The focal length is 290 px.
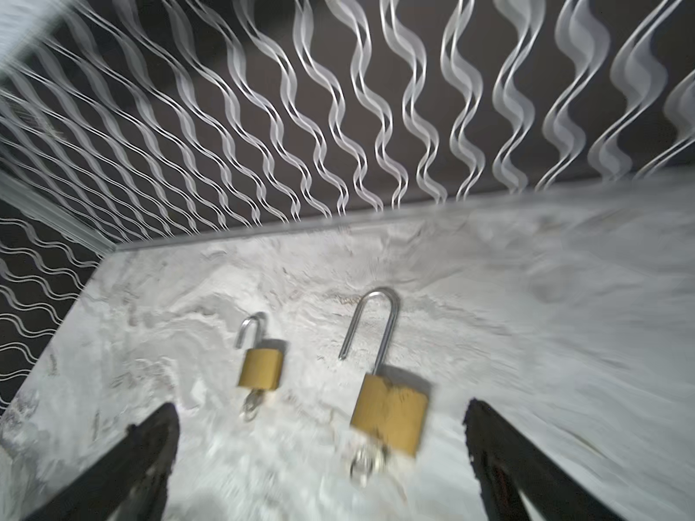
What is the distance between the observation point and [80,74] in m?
0.333

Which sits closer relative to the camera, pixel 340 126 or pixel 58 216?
pixel 340 126

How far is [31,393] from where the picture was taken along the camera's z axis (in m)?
0.482

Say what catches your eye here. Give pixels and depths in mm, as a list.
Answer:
- key (365, 460): 255 mm

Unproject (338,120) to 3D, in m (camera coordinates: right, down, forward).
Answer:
(-0.012, -0.149, 0.327)

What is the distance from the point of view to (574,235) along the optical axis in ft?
0.940

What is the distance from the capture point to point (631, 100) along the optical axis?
10.41 inches

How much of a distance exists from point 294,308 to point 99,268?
1.860 feet

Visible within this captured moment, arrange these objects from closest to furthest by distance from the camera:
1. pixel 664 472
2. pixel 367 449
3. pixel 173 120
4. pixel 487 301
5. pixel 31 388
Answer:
pixel 664 472, pixel 367 449, pixel 487 301, pixel 173 120, pixel 31 388

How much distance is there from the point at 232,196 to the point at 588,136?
17.92 inches

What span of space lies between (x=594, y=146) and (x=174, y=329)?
1.816 feet

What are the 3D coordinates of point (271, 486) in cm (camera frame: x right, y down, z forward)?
(-7.2, 19.6, 27.0)

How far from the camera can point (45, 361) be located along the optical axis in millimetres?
515

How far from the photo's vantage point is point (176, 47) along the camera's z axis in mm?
289

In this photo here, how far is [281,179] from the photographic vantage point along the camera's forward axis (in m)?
0.416

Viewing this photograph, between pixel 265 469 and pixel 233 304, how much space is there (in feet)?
0.655

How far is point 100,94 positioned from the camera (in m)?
0.353

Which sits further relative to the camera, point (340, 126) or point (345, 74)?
point (340, 126)
